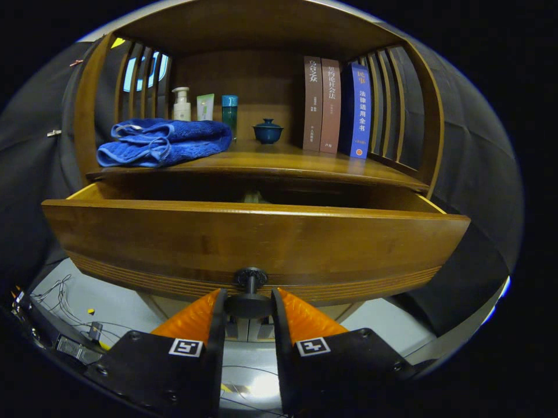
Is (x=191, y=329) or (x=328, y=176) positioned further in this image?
(x=328, y=176)

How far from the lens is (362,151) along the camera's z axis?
14.11 inches

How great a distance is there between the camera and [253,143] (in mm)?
414

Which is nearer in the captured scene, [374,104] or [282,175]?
[282,175]

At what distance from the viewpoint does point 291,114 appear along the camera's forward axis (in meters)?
0.467

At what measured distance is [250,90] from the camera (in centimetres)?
42.2

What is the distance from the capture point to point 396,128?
287mm

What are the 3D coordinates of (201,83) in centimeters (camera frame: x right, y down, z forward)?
(-19.8, -41.6, 39.1)

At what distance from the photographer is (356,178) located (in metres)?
0.210

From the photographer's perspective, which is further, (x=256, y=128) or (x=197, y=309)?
(x=256, y=128)

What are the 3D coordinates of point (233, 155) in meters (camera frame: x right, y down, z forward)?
(-0.065, -0.091, 0.263)

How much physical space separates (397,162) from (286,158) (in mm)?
223

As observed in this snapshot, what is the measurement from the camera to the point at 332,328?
0.267 ft

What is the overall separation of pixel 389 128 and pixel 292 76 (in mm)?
308

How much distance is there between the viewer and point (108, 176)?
0.174 m

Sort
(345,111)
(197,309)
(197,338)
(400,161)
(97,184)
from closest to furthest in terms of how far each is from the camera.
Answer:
(197,338)
(197,309)
(97,184)
(400,161)
(345,111)

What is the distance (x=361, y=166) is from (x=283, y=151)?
0.136 metres

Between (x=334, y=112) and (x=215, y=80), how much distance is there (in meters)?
0.344

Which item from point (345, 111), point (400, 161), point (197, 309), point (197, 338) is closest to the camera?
point (197, 338)

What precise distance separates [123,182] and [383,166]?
43.8 cm

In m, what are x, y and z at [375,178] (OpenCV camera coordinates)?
(0.121, -0.044, 0.213)

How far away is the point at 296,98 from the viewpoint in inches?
17.40

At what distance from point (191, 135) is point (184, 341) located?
25.7cm
